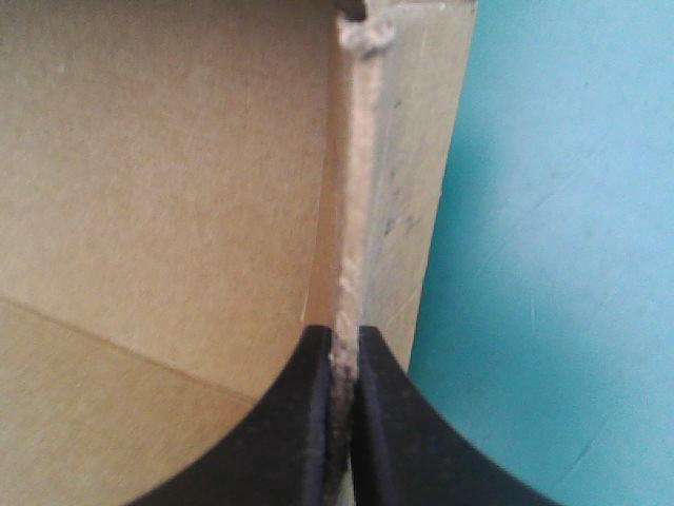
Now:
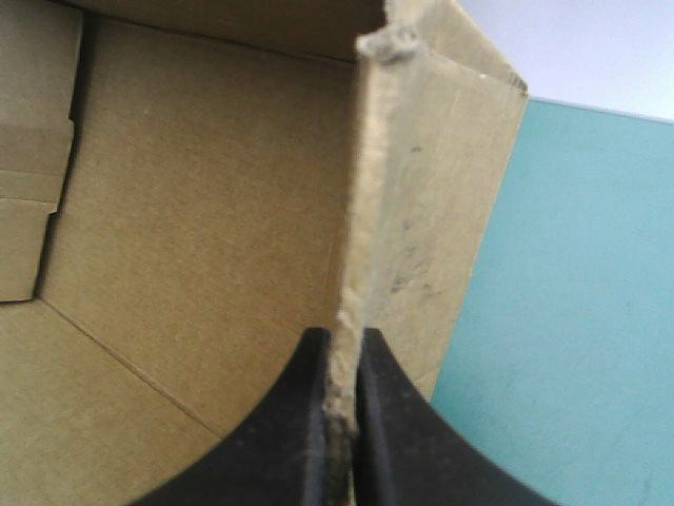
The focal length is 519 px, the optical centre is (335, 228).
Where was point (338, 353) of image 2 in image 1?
moved
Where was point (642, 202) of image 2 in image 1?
out of view
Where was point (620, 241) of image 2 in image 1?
out of view
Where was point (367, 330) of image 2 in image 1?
moved
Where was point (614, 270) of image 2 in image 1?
out of view
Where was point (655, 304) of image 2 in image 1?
out of view
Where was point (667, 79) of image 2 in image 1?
out of view
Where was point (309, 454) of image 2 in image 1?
on the gripper
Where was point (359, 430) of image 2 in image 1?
on the gripper
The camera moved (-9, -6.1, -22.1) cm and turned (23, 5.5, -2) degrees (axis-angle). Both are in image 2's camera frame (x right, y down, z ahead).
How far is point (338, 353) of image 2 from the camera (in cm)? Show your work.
Match in image 1: it moved, so can't triangulate
Depth by eye ≈ 9.4 cm
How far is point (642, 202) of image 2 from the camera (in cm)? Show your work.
Match in image 1: out of view, so can't triangulate
Depth by eye ≈ 47.9 cm
